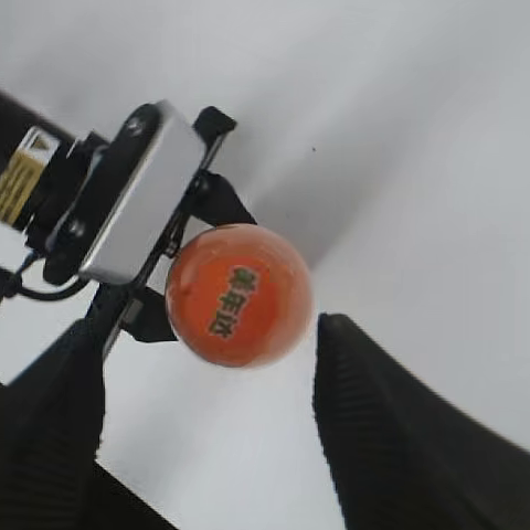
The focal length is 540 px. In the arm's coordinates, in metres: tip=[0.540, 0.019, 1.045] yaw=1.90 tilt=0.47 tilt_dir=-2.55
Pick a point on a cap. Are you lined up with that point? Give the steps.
Cap: pixel (239, 294)
Going straight down, the gripper lands at: (229, 332)
Gap right in the picture ≈ 0.003 m
Gap up in the picture ≈ 0.011 m
Picture right, in the arm's axes = (cos(yaw), sin(yaw)) = (cos(1.90), sin(1.90)) = (-0.323, 0.946)
Picture up, in the arm's axes = (-sin(yaw), cos(yaw)) = (-0.946, -0.323)
Move = gap right × picture right + gap up × picture up = 0.003 × (-0.323, 0.946) + 0.011 × (-0.946, -0.323) = (-0.011, -0.001) m
Goal = tip + move = (0.540, 0.019) + (-0.011, -0.001) = (0.529, 0.018) m
Length of the move = √((-0.011)² + (-0.001)²) = 0.011 m
Lined up (within 0.02 m)? 0.011 < 0.02, so yes
